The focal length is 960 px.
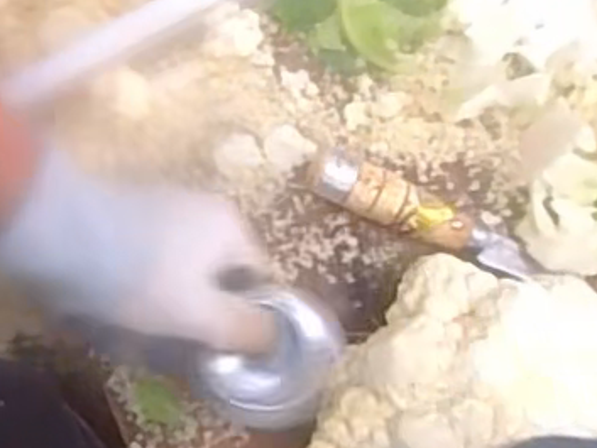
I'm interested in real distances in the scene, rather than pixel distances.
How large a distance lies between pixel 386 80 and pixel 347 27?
0.123 feet

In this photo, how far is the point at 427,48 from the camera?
20.09 inches

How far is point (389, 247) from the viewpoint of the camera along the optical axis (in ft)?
1.669

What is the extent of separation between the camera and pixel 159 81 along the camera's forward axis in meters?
0.500

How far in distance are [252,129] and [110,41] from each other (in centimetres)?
8.7

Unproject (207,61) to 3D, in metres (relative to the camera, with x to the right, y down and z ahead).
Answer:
(-0.049, -0.086, 0.501)

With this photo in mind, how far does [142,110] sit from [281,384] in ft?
0.524

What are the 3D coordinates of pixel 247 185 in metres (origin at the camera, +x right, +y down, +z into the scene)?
(-0.027, -0.021, 0.502)

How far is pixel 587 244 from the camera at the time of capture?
0.502 metres

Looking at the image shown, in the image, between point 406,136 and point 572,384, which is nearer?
point 572,384

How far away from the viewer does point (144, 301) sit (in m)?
0.396

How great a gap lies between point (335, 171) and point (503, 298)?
0.107 m

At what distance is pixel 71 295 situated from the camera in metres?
0.386

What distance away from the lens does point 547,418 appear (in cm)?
40.5

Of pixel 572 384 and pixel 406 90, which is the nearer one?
pixel 572 384

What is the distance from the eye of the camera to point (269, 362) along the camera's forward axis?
0.444 m

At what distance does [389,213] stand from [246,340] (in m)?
0.100

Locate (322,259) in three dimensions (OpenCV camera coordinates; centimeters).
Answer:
(1.1, 1.7, 50.4)

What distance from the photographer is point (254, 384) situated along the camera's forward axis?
444 millimetres

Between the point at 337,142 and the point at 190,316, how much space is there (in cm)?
14.4
